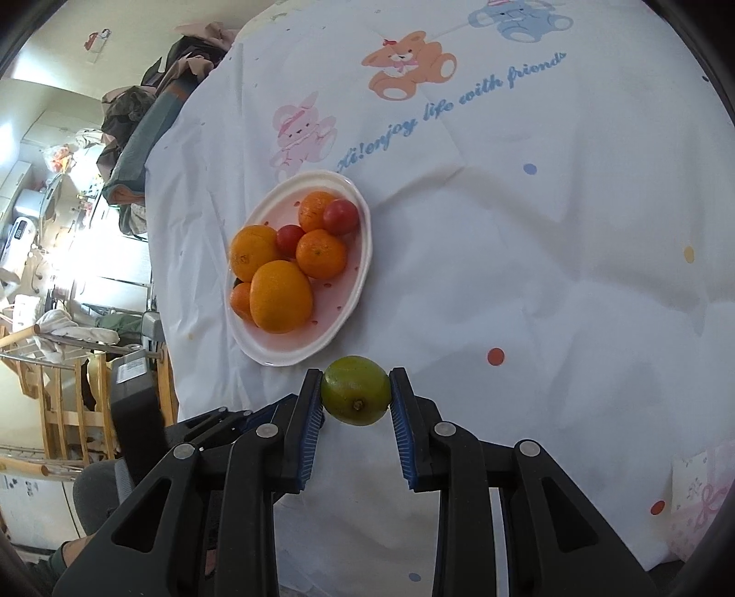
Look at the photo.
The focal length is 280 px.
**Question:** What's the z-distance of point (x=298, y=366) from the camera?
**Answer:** It's about 256 mm away.

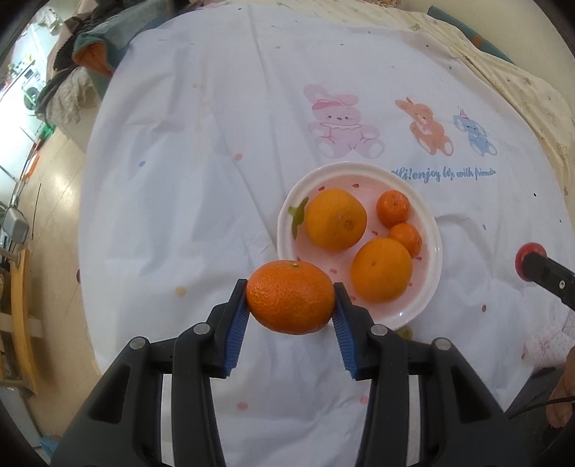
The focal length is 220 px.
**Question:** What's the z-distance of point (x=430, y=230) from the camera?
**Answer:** It's about 238 mm away.

